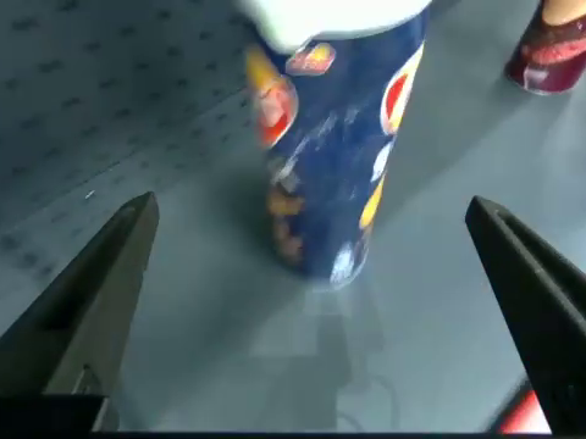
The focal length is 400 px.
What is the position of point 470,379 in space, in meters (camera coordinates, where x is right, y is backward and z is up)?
(0.111, -0.252, -0.101)

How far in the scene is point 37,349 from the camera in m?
0.071

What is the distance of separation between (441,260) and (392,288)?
0.045 metres

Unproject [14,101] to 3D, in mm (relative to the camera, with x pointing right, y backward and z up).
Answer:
(-163, -231, 69)

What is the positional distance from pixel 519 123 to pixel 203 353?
1.151 ft

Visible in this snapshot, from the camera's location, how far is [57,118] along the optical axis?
254mm

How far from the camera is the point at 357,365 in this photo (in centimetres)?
26.0

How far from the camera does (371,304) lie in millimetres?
284

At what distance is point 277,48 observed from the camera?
0.486 ft

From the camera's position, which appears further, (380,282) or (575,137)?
(575,137)

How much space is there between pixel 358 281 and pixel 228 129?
0.178 meters

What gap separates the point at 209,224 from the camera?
326 millimetres

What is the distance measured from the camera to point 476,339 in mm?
267

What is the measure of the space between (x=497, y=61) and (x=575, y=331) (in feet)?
1.471

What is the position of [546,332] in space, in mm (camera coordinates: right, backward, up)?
(56, -90, -25)

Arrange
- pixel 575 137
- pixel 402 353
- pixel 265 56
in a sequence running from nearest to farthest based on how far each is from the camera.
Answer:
pixel 265 56 < pixel 402 353 < pixel 575 137

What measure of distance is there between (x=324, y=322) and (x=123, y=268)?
0.200 metres

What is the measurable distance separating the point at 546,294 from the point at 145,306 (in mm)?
262

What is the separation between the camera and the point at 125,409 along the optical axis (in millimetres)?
250

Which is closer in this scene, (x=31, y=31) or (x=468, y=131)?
(x=31, y=31)

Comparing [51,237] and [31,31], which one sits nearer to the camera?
[31,31]

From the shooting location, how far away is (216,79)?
0.324 metres

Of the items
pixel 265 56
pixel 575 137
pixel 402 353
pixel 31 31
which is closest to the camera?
pixel 265 56
